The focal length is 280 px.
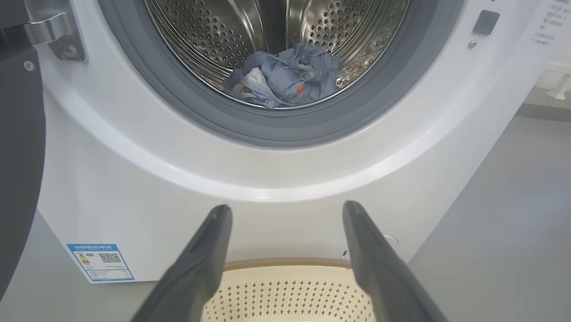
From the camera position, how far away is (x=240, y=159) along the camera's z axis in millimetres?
363

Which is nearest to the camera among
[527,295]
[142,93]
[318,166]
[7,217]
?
[7,217]

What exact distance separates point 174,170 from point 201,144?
49mm

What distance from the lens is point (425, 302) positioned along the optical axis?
0.06m

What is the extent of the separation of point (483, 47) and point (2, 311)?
0.77 metres

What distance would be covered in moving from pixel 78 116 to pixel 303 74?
0.28 metres

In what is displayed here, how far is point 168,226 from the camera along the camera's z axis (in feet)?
1.32

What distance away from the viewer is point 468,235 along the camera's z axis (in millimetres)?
668

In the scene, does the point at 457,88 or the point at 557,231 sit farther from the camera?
the point at 557,231

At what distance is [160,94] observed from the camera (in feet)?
0.99

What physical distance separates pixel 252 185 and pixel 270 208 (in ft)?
0.14

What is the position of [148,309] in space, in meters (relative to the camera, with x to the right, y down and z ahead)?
(-0.031, 0.034, 0.065)

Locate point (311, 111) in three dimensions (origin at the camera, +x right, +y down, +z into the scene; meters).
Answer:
(0.033, -0.065, 0.373)

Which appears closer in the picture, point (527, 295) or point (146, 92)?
point (146, 92)

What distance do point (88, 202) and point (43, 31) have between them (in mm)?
211

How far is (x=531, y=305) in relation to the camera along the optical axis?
542 mm

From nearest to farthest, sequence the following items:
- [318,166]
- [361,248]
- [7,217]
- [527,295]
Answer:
1. [361,248]
2. [7,217]
3. [318,166]
4. [527,295]

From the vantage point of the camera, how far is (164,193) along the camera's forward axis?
35.9 cm

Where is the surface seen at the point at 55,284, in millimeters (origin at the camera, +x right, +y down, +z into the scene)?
(-387, 208, 476)

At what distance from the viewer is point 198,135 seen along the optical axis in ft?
1.10

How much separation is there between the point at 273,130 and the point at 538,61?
0.31 m

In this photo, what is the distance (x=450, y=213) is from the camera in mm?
715

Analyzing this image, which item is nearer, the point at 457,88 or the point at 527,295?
the point at 457,88
